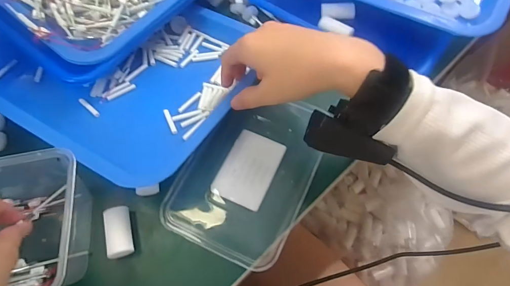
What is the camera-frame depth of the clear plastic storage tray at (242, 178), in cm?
32.5
